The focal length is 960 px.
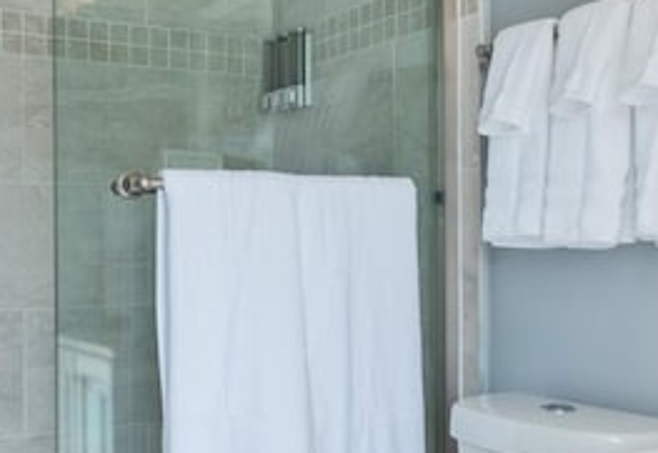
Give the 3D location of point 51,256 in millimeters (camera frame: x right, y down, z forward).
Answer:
(-662, 73, 2283)

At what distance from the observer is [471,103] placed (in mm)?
2018

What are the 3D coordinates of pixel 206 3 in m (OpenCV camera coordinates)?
(-0.21, -0.39, 1.69)

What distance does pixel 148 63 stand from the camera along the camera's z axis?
64.5 inches

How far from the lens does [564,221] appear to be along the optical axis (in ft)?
5.50

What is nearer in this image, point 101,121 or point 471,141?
point 101,121

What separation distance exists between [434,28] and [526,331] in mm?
656

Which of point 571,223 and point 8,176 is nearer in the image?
point 571,223

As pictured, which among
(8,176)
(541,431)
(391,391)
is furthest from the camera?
(8,176)

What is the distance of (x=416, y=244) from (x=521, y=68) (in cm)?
39

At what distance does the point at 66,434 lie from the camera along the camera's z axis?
1.65 metres

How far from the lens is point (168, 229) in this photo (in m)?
1.60

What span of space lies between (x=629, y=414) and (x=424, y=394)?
0.43 meters

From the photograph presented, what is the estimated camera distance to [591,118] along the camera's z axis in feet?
5.33

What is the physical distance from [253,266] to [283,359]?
0.17m

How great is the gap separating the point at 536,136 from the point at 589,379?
0.45 m

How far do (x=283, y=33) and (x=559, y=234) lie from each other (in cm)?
61

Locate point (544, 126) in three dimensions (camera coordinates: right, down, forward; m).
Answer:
(0.39, -0.18, 1.73)

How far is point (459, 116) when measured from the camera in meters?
2.01

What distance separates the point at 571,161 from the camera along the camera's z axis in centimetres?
167

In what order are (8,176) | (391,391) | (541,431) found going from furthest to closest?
(8,176) > (391,391) > (541,431)

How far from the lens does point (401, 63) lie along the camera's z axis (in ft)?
6.43
